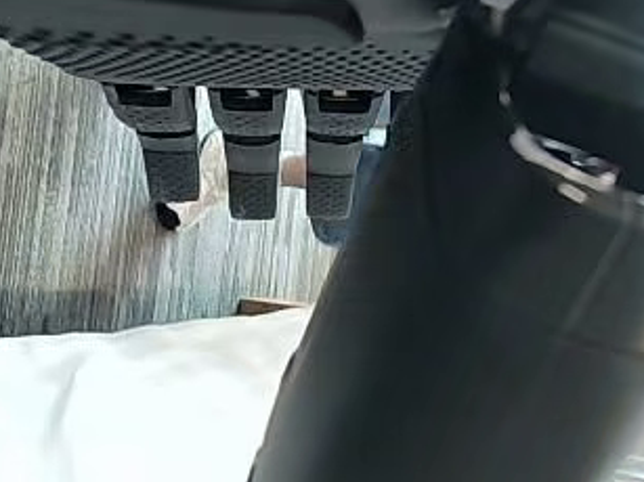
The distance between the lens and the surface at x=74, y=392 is 0.25 m.
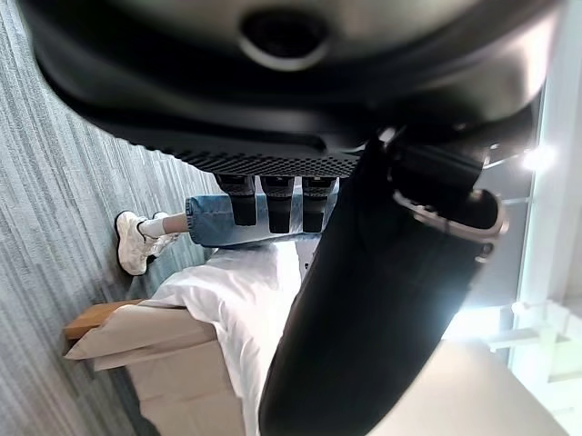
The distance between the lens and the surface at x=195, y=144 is 0.06 m.
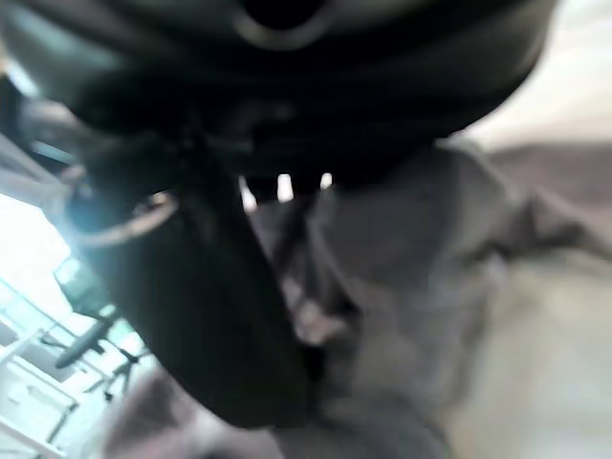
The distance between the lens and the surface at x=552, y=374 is 0.08 m.
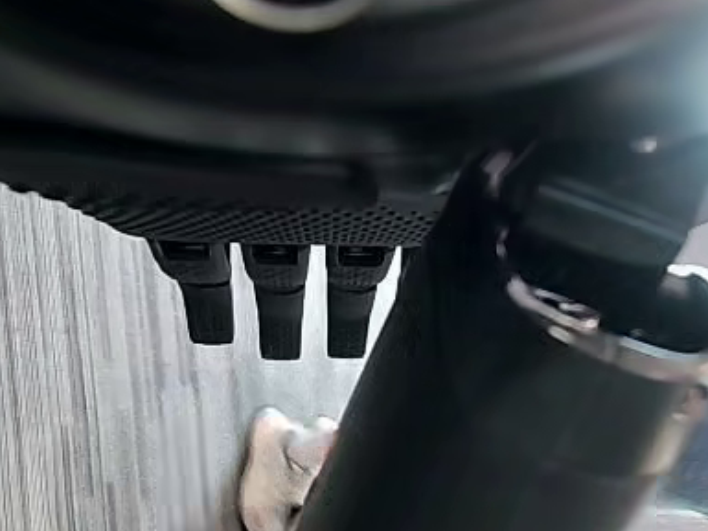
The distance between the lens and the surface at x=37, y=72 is 0.05 m.
